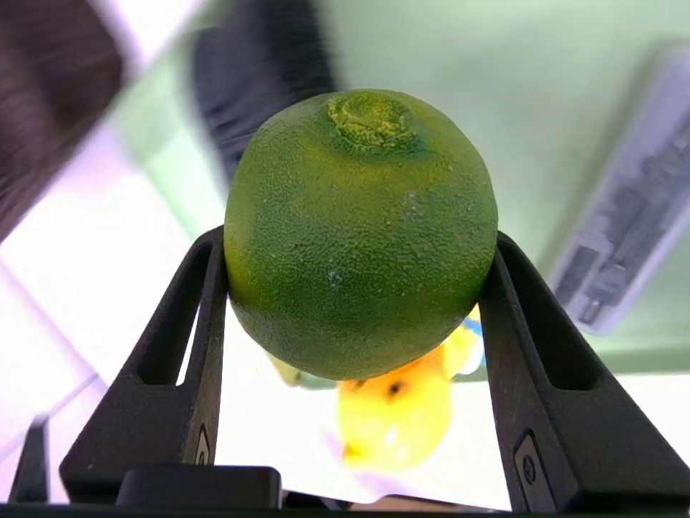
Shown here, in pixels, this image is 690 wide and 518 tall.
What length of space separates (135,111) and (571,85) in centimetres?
28.2

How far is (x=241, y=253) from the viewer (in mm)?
102

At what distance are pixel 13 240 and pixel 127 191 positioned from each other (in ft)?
1.070

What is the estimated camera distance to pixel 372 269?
0.092m

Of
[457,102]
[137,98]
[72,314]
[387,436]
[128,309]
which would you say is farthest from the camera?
[72,314]

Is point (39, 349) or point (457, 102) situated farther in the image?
point (39, 349)

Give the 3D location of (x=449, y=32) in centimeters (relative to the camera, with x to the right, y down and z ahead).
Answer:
(4.6, -10.0, 21.0)

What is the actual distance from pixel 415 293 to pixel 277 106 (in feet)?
0.481

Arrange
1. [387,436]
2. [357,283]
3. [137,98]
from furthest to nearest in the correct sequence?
[137,98] > [387,436] > [357,283]

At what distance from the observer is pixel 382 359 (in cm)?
10.6

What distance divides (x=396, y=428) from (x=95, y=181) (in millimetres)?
370

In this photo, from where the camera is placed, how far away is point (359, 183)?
94 mm

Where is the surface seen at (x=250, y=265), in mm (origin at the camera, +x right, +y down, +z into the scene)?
(-21, 1, 100)

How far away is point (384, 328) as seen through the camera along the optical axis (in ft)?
0.321

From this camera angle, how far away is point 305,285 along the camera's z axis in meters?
0.095

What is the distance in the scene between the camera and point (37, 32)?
0.751ft

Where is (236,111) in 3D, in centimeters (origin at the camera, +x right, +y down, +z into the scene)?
(-5.4, -7.2, 22.5)

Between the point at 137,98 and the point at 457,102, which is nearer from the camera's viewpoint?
the point at 457,102

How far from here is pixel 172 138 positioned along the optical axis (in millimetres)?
332

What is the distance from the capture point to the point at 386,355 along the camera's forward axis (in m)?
0.105

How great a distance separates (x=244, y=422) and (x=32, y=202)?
32.4cm

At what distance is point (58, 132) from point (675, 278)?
0.305m

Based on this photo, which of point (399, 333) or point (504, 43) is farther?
point (504, 43)
